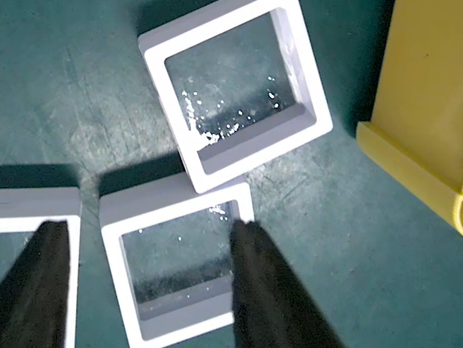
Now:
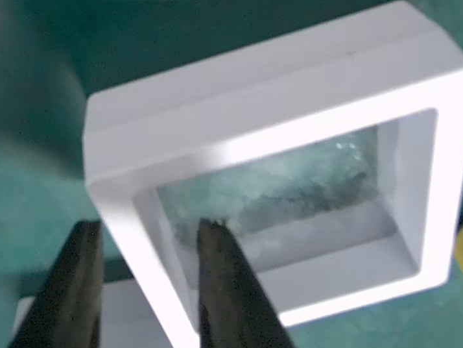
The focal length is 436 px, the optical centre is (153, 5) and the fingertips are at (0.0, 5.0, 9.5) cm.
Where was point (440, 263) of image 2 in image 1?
[325, 113]
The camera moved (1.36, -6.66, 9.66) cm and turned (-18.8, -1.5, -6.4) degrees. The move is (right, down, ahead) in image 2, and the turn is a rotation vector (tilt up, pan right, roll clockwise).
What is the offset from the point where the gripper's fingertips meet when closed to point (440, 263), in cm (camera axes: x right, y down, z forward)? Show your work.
Match in image 1: (325, 113)
Lens distortion: small
Without the rotation = (325, 113) rotated by (18.8, 1.5, 6.4) degrees = (328, -13)
Parallax in y = -13 - 263 = -276 px
Pixels from centre = -13 - 5 = -18 px
Depth = (focal length * move down - pixels from centre * move ahead) / parallax = (436 * (-6.66) - (-18) * 9.66) / (-276) = (-2903.76 - (-173.88)) / (-276) = -2729.88 / (-276) = 9.9 cm
Right of the camera: about 6.5 cm
Down from the camera: about 5.5 cm
Offset = (right, down, depth) - fingertips = (6.5, 5.5, 9.9) - (0.0, 5.0, 9.5) = (6.5, 0.5, 0.4) cm
Would the fingertips close on that exact spot? no
